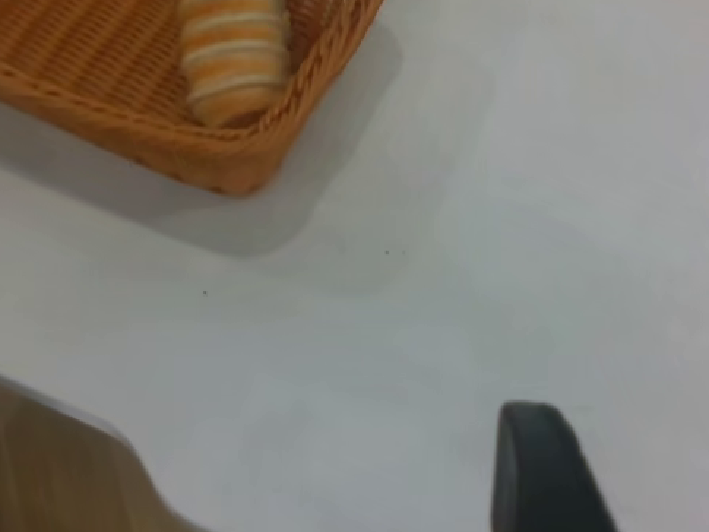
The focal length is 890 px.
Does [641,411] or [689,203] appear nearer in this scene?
[641,411]

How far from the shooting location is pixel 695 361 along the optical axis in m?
0.473

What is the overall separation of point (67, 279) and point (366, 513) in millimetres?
198

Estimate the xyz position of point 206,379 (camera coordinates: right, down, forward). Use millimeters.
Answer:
(-74, 57, 446)

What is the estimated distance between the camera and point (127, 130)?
420 mm

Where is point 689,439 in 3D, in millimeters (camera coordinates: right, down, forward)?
(163, 85, 451)

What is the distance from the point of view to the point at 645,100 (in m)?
0.564

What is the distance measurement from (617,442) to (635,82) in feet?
0.791

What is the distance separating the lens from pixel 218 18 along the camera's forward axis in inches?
19.05

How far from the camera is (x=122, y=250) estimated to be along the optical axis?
0.480 m

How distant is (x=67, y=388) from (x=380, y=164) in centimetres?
21.6

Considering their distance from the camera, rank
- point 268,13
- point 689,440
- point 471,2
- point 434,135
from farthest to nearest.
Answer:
point 471,2 → point 434,135 → point 268,13 → point 689,440

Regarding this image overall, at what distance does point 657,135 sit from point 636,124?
0.013 metres

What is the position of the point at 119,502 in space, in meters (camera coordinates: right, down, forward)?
(-0.331, 0.333, 1.250)

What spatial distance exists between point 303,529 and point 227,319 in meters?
0.115

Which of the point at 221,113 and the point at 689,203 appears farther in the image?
the point at 689,203

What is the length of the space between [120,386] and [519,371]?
0.662ft

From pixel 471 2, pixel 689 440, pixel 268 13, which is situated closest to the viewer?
pixel 689 440

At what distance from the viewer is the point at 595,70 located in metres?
0.573

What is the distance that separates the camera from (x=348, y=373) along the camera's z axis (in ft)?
1.485

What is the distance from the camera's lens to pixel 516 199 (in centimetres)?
51.7

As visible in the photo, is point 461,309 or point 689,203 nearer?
point 461,309

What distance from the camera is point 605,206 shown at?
1.704 feet
